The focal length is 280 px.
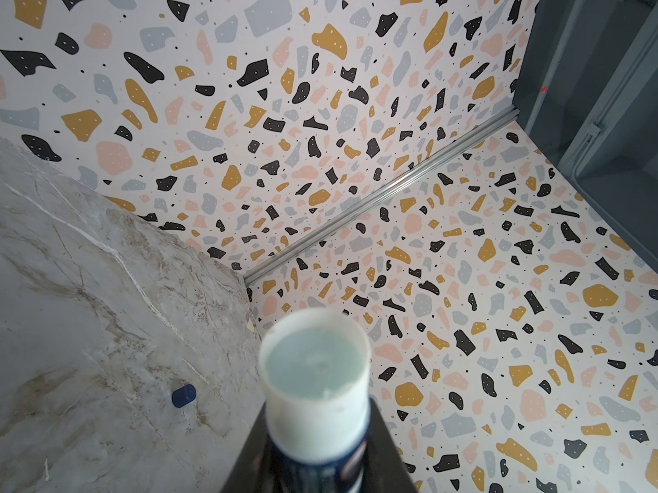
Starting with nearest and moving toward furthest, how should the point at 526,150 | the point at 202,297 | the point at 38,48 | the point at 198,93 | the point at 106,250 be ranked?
the point at 38,48
the point at 106,250
the point at 198,93
the point at 202,297
the point at 526,150

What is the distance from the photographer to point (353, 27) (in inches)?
19.58

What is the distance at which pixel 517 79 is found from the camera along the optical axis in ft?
2.528

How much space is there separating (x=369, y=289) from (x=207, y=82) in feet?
1.931

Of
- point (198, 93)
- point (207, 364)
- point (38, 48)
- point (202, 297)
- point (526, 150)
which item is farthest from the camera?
point (526, 150)

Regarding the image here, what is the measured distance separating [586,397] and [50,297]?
3.147 feet

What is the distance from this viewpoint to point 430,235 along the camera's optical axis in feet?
2.633

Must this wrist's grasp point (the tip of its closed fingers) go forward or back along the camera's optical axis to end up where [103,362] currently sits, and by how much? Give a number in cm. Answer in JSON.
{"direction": "forward", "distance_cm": 25.0}

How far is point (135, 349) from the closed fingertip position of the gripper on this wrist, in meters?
0.421

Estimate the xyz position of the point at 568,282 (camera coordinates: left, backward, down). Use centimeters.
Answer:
(-57.7, -67.8, 8.3)

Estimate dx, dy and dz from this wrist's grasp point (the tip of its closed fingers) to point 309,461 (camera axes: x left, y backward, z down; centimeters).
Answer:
(0.1, 3.4, -1.2)

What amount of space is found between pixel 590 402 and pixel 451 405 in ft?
0.909

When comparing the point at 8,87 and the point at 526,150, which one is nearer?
the point at 8,87

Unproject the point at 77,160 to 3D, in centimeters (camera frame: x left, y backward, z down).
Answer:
(42.0, -45.8, -13.4)

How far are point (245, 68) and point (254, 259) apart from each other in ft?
1.681

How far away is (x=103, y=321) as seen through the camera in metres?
0.370

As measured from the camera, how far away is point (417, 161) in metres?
0.847

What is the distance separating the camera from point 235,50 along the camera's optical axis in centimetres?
44.6

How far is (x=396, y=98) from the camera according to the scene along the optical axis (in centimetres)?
64.6

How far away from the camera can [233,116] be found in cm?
51.7

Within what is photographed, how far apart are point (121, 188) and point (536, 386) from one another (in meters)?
0.953

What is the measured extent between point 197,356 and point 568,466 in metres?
0.768

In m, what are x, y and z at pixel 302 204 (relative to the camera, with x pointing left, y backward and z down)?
(0.077, -0.771, -0.106)

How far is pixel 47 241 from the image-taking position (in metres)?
0.357

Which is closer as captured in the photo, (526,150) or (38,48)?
(38,48)

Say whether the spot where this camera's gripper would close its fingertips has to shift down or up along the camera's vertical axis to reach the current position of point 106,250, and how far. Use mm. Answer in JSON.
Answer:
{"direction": "up", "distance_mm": 48}

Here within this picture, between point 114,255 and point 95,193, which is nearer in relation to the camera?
point 114,255
